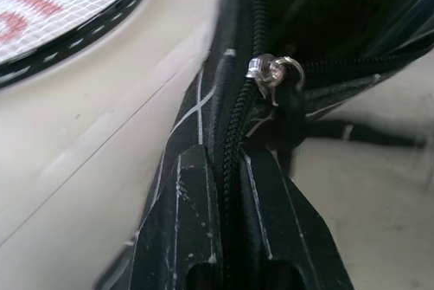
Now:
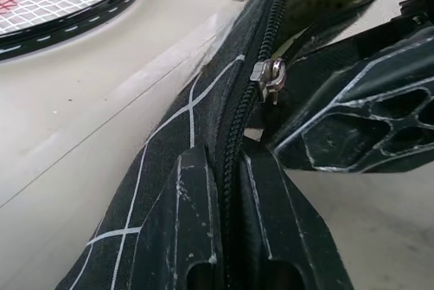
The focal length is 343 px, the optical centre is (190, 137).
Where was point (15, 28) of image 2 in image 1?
[26, 48]
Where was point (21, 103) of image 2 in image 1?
[33, 123]
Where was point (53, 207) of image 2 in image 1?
[63, 226]
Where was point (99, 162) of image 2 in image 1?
[107, 176]
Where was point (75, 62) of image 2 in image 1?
[84, 75]
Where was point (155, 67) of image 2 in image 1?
[161, 69]
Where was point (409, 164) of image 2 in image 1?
moved
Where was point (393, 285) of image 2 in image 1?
out of view
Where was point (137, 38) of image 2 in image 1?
[143, 41]
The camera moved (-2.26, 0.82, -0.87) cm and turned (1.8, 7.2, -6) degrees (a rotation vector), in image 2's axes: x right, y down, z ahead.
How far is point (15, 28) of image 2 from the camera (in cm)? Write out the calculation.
Match in image 1: (26, 48)
Lens distortion: small
Without the rotation = (26, 48) rotated by (-1.8, -7.2, 6) degrees = (-18, 34)
Shift in x = -18 - 15 = -33 px
Pixels from centre = -18 - 190 = -208 px
Depth = (focal length · move right - pixels from centre · move ahead) / shift = (343 · (-2.26) - (-208) · (-0.87)) / (-33) = (-775.18 - 180.96) / (-33) = -956.14 / (-33) = 29.0 cm
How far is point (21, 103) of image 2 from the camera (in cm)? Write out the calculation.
Match in image 1: (33, 123)
Lens distortion: small
Without the rotation = (33, 123) rotated by (-1.8, -7.2, 6) degrees = (-20, 113)
Shift in x = -20 - 21 = -41 px
Pixels from centre = -20 - 190 = -210 px
Depth = (focal length · move right - pixels from centre · move ahead) / shift = (343 · (-2.26) - (-210) · (-0.87)) / (-41) = (-775.18 - 182.7) / (-41) = -957.88 / (-41) = 23.4 cm
